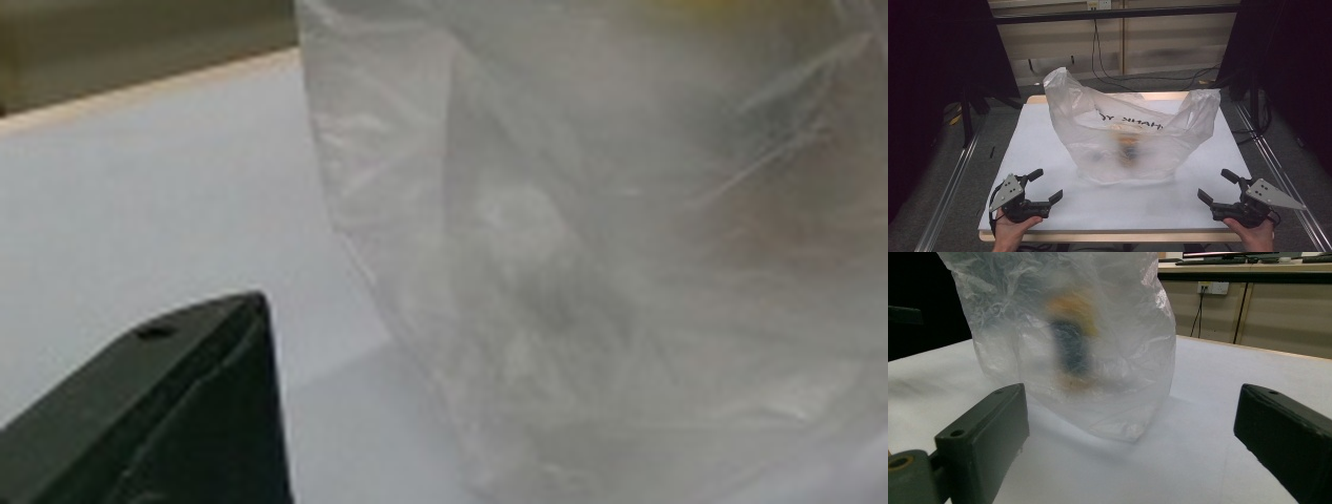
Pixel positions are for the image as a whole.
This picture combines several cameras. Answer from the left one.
<question>From this vantage point, how far off is point 21,31 (mm)?</question>
<answer>1553</answer>
<question>What's the camera depth reading for point 695,321 (mm)?</question>
<answer>204</answer>
<question>Please identify which of point 239,230 and point 799,501 is nearest the camera.</question>
<answer>point 799,501</answer>
<question>Tell me the distance between point 695,321 and point 605,377. Report lengths in mm.</question>
<answer>22</answer>
<question>What's the distance from my viewpoint to point 381,435 (mm)?</question>
<answer>264</answer>
<question>From where this photo was taken, how far away is point 310,164 (mm)?</question>
<answer>417</answer>
